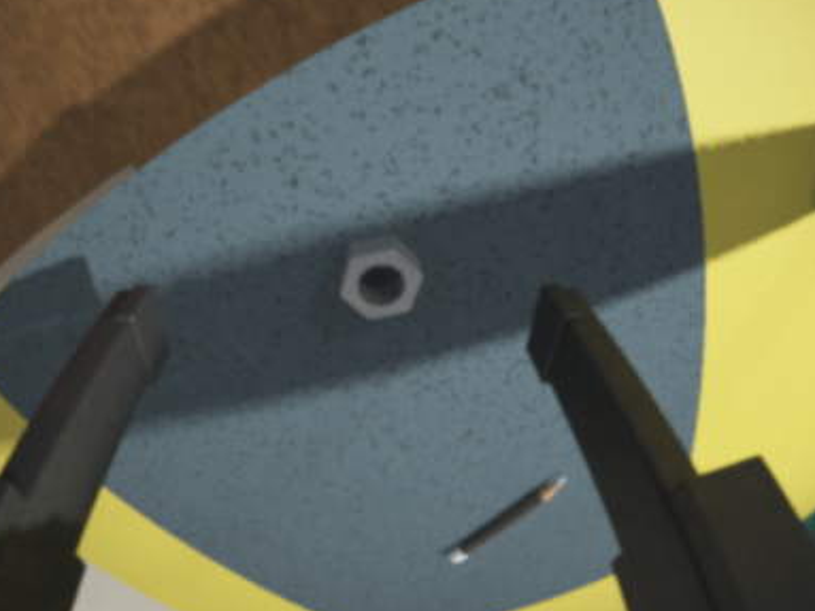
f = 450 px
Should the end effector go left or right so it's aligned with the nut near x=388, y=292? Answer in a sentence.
The nut near x=388, y=292 lies to the gripper's right.
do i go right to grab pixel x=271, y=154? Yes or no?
no
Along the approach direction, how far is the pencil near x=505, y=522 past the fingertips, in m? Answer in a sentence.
The remaining forward travel before the fingers are even with the pencil near x=505, y=522 is 0.038 metres.
